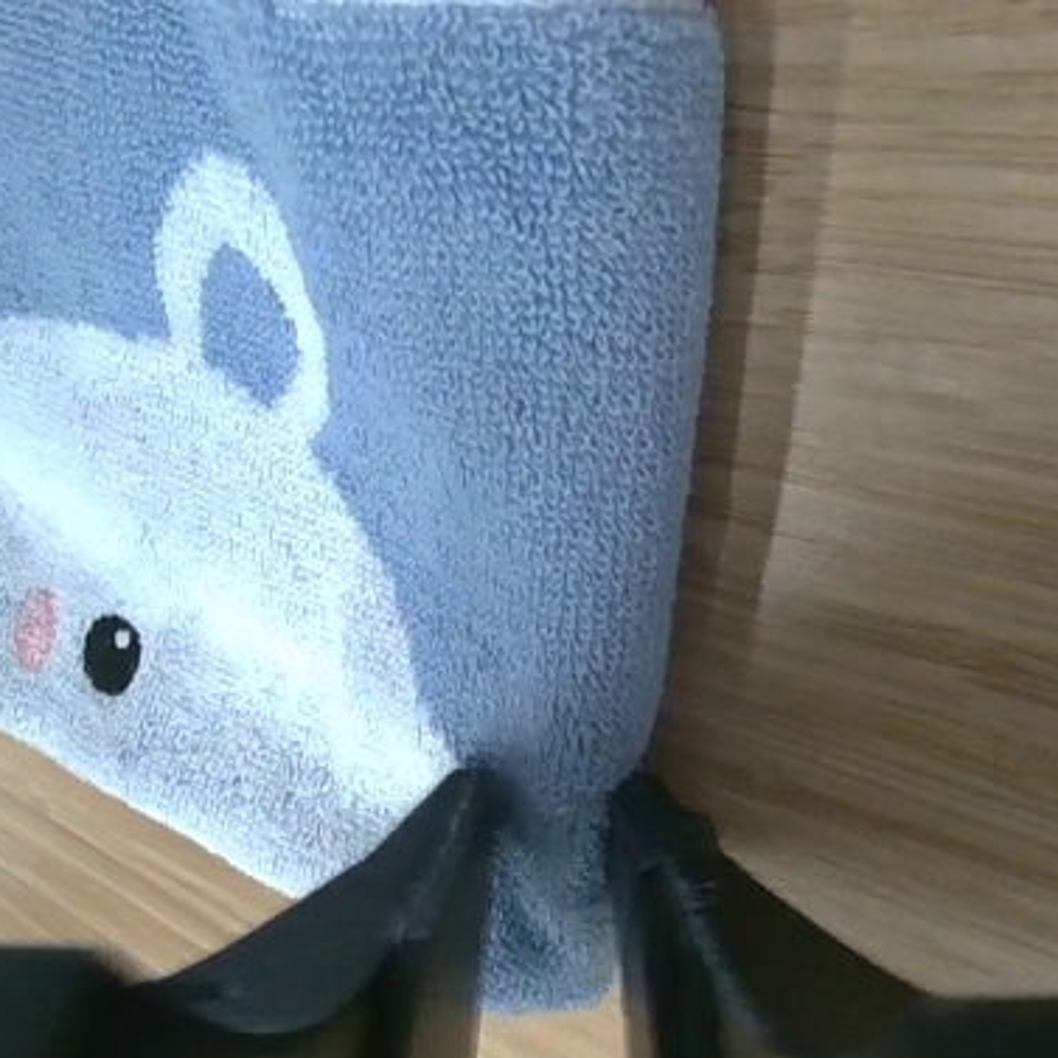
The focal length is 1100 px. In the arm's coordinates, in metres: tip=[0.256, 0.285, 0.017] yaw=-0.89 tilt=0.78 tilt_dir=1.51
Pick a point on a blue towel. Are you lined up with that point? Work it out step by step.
Blue towel: pixel (209, 363)
Going straight down, the gripper lands at: (550, 804)
Gap right in the image ≈ -0.049 m
Gap up in the image ≈ 0.055 m
Image right, in the arm's axes = (cos(yaw), sin(yaw)) = (cos(-0.89), sin(-0.89)) = (0.629, -0.777)
Image up, in the arm's axes = (-sin(yaw), cos(yaw)) = (0.777, 0.629)
Move = gap right × image right + gap up × image up = -0.049 × (0.629, -0.777) + 0.055 × (0.777, 0.629) = (0.012, 0.073) m
Target = tip + move = (0.256, 0.285) + (0.012, 0.073) = (0.268, 0.358) m
Distance to move = √(0.012² + 0.073²) = 0.074 m
Lined up (within 0.02 m)? 0.074 ≥ 0.02, so no
